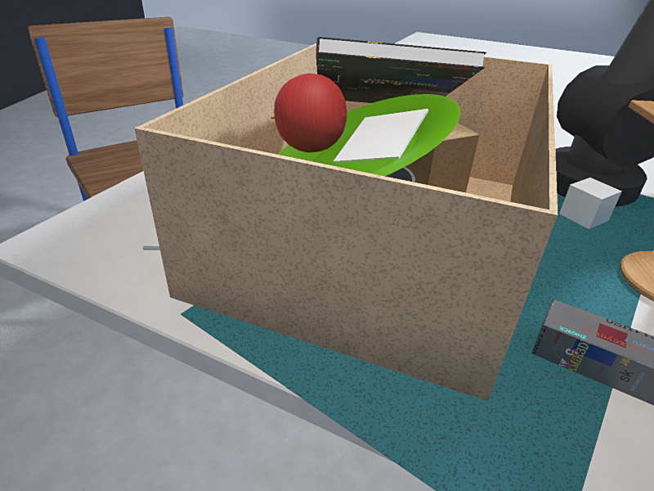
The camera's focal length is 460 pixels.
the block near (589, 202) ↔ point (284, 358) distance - 42.9 centimetres.
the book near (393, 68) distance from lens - 41.5 centimetres.
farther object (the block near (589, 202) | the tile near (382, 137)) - The block.
